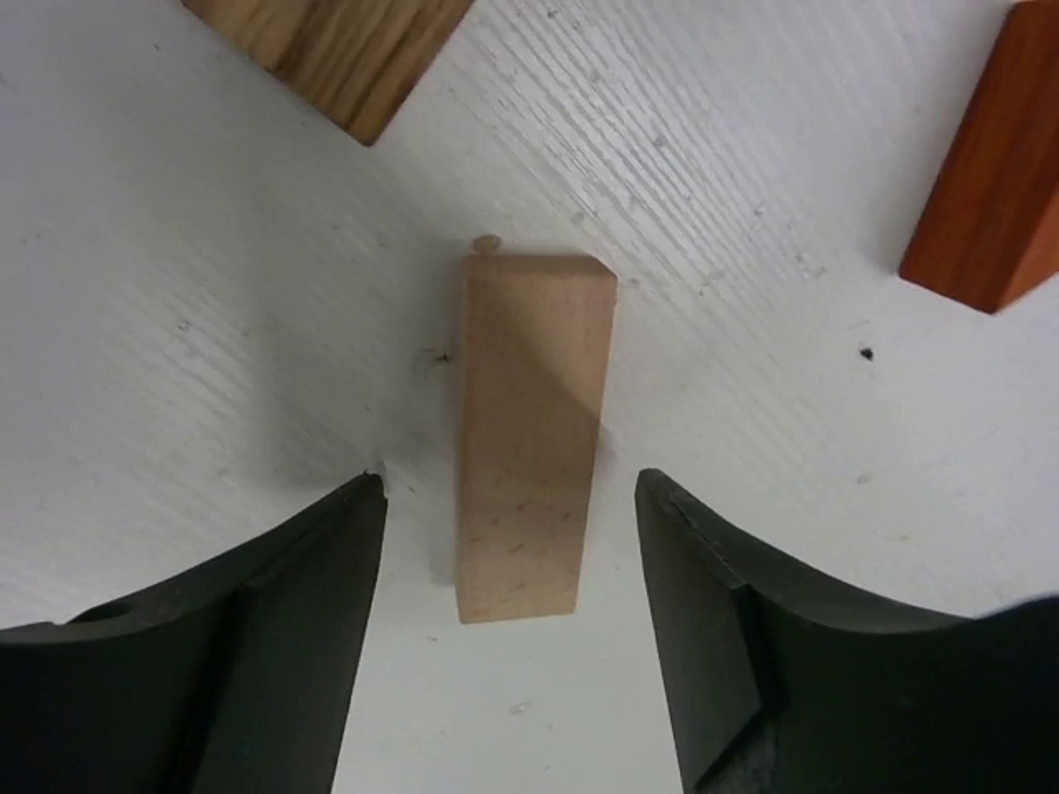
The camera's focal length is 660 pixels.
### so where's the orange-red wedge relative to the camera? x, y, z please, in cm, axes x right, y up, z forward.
(9.4, 4.5, 13.2)

